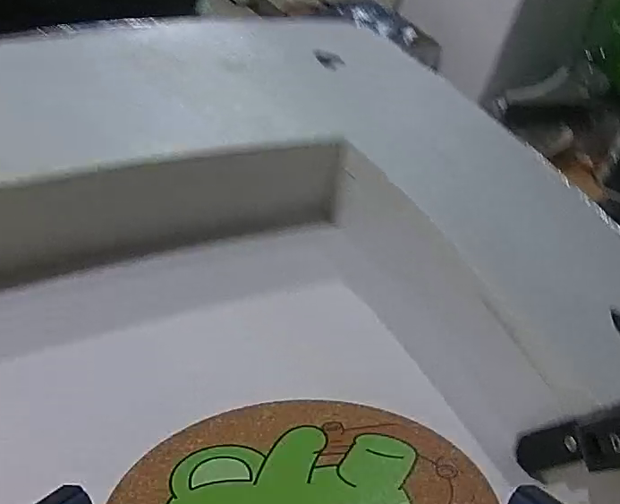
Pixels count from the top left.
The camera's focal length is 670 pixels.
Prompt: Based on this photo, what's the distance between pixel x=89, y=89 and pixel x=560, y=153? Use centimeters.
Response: 148.4

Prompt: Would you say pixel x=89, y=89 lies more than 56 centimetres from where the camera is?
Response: No

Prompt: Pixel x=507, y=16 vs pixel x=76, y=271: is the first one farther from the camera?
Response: Yes

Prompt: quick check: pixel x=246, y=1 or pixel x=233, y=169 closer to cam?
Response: pixel x=233, y=169

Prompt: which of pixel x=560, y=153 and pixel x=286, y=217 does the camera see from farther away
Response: pixel x=560, y=153

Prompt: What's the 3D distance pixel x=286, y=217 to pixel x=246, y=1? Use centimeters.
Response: 247.4

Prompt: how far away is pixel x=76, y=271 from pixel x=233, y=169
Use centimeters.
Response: 9.3

